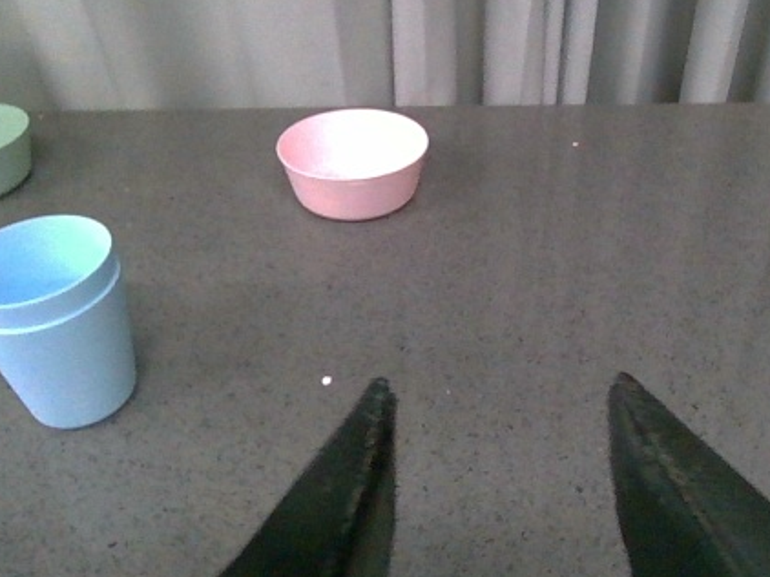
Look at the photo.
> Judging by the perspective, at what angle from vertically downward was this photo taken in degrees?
52°
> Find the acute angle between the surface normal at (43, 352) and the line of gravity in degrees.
83°
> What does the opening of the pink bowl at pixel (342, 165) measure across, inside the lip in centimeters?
11.5 cm
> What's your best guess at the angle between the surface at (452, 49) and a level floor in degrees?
88°
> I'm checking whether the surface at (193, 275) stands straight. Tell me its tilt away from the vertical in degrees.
90°
